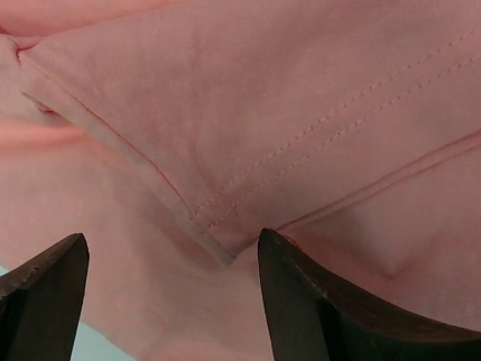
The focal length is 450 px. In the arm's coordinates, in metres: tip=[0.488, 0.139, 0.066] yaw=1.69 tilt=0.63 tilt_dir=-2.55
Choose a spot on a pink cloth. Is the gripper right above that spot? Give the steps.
Pink cloth: pixel (318, 75)
Where the gripper would land: (189, 220)
Error right in the picture ≈ 0.042 m
Error up in the picture ≈ 0.052 m
Picture right, in the arm's axes = (cos(yaw), sin(yaw)) = (cos(1.69), sin(1.69)) = (-0.119, 0.993)
Picture up, in the arm's axes = (-sin(yaw), cos(yaw)) = (-0.993, -0.119)
Move = error right × picture right + error up × picture up = 0.042 × (-0.119, 0.993) + 0.052 × (-0.993, -0.119) = (-0.057, 0.036) m
New position = tip + move = (0.488, 0.139) + (-0.057, 0.036) = (0.431, 0.175) m
Distance to move = √((-0.057)² + 0.036²) = 0.067 m
Lined up (within 0.02 m)? 0.067 ≥ 0.02, so no
